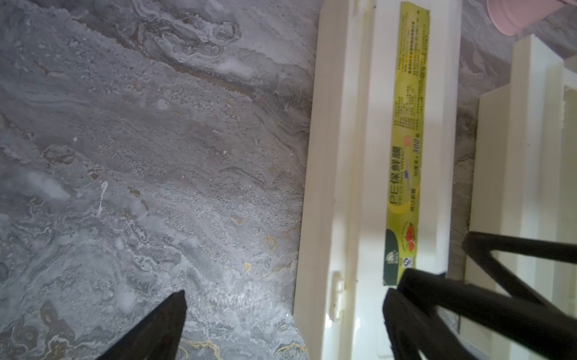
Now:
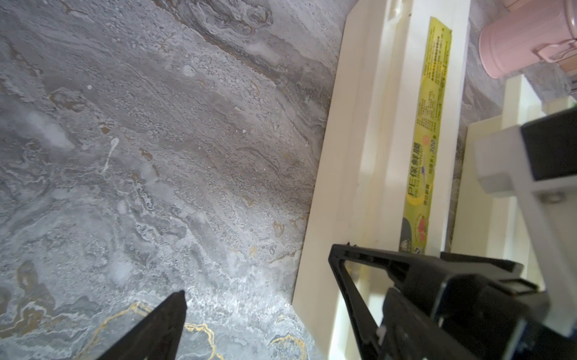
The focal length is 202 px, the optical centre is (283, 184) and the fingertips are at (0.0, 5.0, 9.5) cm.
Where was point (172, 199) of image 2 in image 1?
[163, 229]
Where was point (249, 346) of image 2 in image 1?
[254, 357]
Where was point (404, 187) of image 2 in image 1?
[384, 197]
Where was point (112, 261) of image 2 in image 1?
[118, 293]
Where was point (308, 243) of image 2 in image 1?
[301, 253]
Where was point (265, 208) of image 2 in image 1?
[255, 223]
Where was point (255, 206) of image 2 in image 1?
[245, 223]
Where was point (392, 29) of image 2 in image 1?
[357, 26]
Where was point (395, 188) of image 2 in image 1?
[373, 201]
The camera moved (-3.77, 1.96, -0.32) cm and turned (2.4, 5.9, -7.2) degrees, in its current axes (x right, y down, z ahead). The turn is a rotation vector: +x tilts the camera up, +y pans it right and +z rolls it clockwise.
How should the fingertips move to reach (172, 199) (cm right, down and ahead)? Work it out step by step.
In image 1: (163, 229)
Lens distortion: small
With the camera's turn undone = (163, 229) rotated by (-2.4, -5.9, 7.2) degrees = (126, 223)
Parallax in x = 126 - 172 = -46 px
Pixels from centre = 126 - 283 = -157 px
Depth = (focal length * move right - pixels from centre * move ahead) / parallax = (202 * (-3.77) - (-157) * (-0.32)) / (-46) = (-761.54 - 50.24) / (-46) = -811.78 / (-46) = 17.6 cm
Right of the camera = (x - centre x) * depth / focal length = (172 - 283) * 17.6 / 202 = -9.7 cm
Down from the camera = (y - centre y) * depth / focal length = (199 - 184) * 17.6 / 202 = 1.3 cm
From the fingertips = (right, down, depth) - fingertips = (-9.7, 1.3, 17.6) - (0.0, 5.0, 9.5) = (-9.7, -3.7, 8.1) cm
Would closing now pinch that exact spot? no
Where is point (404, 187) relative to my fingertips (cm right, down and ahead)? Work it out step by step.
In image 1: (384, 197)
Lens distortion: small
With the camera's turn undone = (384, 197) rotated by (-2.4, -5.9, 7.2) degrees = (357, 216)
Parallax in x = 357 - 404 = -47 px
Pixels from centre = 357 - 283 = 74 px
Depth = (focal length * move right - pixels from centre * move ahead) / parallax = (202 * (-3.77) - 74 * (-0.32)) / (-47) = (-761.54 - (-23.68)) / (-47) = -737.86 / (-47) = 15.7 cm
Right of the camera = (x - centre x) * depth / focal length = (404 - 283) * 15.7 / 202 = 9.4 cm
Down from the camera = (y - centre y) * depth / focal length = (187 - 184) * 15.7 / 202 = 0.2 cm
From the fingertips = (right, down, depth) - fingertips = (9.4, 0.2, 15.7) - (0.0, 5.0, 9.5) = (9.4, -4.8, 6.2) cm
Would closing now pinch that exact spot? no
